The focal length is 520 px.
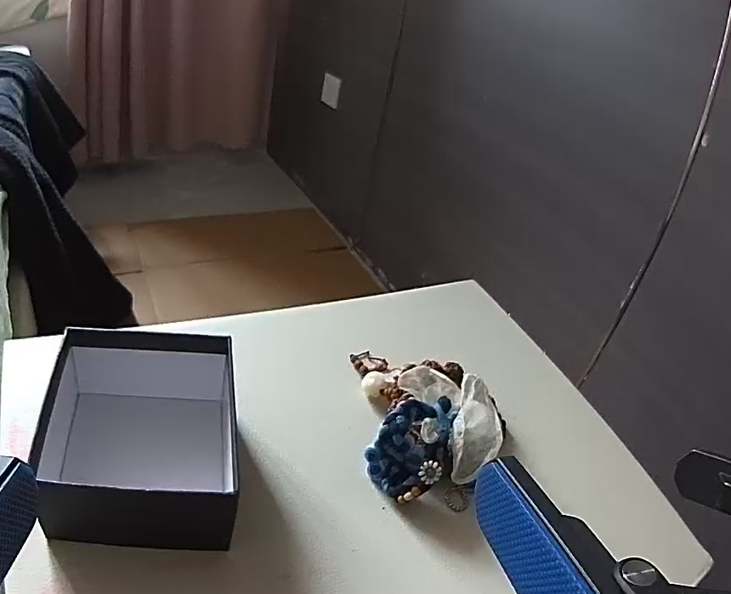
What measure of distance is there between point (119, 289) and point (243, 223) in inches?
21.68

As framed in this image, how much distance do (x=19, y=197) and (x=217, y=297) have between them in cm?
57.8

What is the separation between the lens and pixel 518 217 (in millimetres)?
912

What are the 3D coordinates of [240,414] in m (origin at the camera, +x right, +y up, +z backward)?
(-0.082, -0.079, -0.336)

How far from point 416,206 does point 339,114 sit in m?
0.41

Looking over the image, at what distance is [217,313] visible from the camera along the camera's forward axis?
1.09 meters

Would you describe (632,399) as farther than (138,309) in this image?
No

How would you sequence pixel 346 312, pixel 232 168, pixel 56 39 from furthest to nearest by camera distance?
1. pixel 232 168
2. pixel 56 39
3. pixel 346 312

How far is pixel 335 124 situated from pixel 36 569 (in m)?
1.36

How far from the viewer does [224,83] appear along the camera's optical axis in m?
1.55

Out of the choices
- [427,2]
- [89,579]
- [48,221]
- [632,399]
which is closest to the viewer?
[89,579]

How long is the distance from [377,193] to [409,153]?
0.17 metres

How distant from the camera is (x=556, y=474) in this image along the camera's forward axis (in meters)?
0.35

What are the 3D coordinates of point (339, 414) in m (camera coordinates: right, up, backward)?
(-0.017, -0.081, -0.359)

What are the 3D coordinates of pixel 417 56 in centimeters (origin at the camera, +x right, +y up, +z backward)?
(13.5, 52.4, -106.8)

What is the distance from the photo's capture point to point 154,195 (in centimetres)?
144.8

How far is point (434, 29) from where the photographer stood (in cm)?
100.2

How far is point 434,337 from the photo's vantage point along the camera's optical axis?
44.9cm

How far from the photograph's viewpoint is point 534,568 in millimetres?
84

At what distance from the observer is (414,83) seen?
1094 mm

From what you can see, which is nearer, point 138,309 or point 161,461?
point 161,461

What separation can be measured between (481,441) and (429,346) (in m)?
0.13

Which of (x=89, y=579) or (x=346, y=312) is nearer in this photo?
(x=89, y=579)
